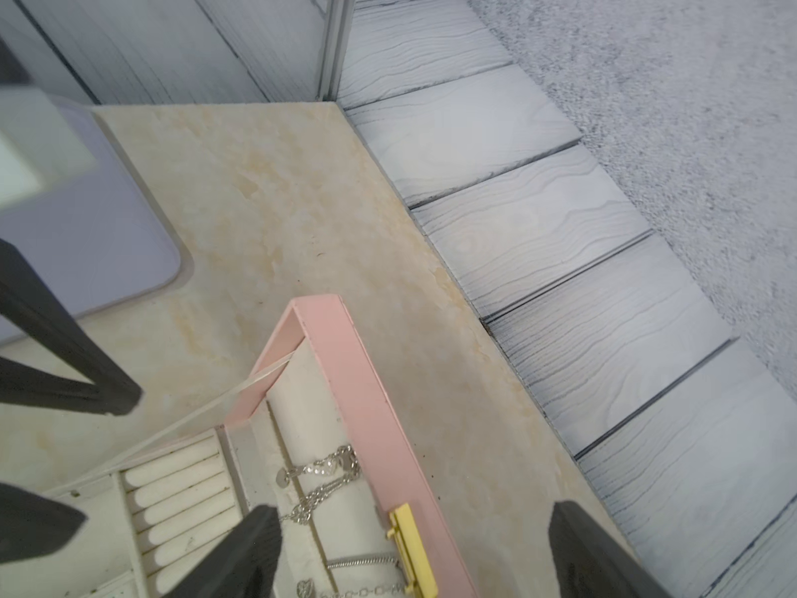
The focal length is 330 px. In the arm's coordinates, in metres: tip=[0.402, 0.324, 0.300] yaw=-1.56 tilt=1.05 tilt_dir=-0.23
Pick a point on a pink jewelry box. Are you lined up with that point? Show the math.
Pink jewelry box: pixel (317, 318)
Where the gripper would land if lowered straight down: (324, 521)
Gap right in the image: about -0.032 m
Gap up in the image: about 0.078 m
Image right, in the arm's axes = (cos(yaw), sin(yaw)) = (cos(-1.56), sin(-1.56)) = (0.011, -1.000)
Image up, in the arm's axes = (-sin(yaw), cos(yaw)) = (1.000, 0.011)
Move = gap right * image right + gap up * image up = -0.032 * (0.011, -1.000) + 0.078 * (1.000, 0.011) = (0.078, 0.033) m
Goal = tip + move = (0.402, 0.324) + (0.078, 0.033) = (0.480, 0.357) m
Distance to move = sqrt(0.078^2 + 0.033^2) = 0.085 m
Lined up (within 0.02 m)? 0.085 >= 0.02, so no
